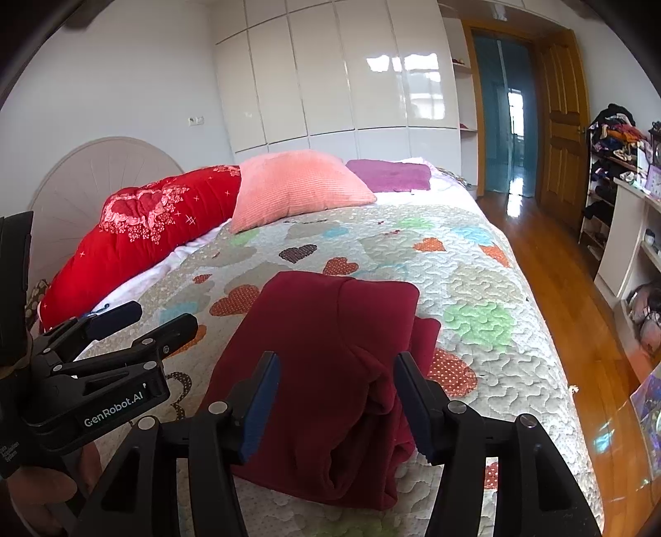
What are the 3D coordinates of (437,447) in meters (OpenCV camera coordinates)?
(0.033, 0.048, 0.063)

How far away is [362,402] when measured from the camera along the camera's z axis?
16.9cm

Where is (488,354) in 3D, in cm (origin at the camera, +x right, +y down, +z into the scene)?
(17.3, 6.9, 23.7)

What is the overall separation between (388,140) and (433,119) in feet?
1.55

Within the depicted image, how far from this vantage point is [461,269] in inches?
13.93

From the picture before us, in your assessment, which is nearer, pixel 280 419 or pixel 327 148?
pixel 280 419

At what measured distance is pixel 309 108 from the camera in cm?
173.2

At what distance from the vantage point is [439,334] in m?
0.27

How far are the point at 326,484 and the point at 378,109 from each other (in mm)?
2303

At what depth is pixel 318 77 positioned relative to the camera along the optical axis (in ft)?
5.17

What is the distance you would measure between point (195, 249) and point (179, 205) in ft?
0.58

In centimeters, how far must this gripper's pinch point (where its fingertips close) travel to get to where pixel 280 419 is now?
7.8

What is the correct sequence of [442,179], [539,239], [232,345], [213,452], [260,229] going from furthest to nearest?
[539,239] → [442,179] → [260,229] → [232,345] → [213,452]

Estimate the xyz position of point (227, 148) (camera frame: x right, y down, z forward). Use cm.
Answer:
(-94.6, -130.1, 193.0)

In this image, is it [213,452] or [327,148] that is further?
[327,148]

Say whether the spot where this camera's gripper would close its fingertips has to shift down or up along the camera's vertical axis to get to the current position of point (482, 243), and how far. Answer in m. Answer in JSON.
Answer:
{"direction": "up", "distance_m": 0.122}

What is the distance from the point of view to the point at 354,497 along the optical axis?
136 mm

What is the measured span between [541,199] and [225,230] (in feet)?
9.51

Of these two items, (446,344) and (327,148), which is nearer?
(446,344)

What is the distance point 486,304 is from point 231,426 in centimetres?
32.7

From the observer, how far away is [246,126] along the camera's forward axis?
5.964ft

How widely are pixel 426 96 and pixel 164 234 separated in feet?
7.28

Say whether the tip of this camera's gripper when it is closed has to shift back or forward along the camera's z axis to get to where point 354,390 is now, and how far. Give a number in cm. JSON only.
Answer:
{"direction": "forward", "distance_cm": 4.7}

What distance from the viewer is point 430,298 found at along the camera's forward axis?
0.32 meters

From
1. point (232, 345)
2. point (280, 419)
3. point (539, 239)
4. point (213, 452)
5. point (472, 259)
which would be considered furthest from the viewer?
point (539, 239)

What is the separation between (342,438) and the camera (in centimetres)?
15.3

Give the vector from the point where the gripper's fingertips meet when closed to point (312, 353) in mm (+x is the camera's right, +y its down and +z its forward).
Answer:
(-16, 14, 76)
